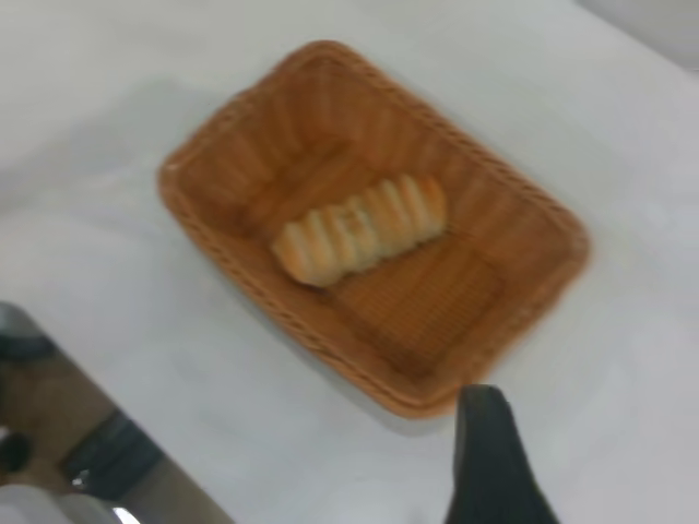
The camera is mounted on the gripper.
width of the basket: 28 centimeters
the basket range from camera: 50 centimeters
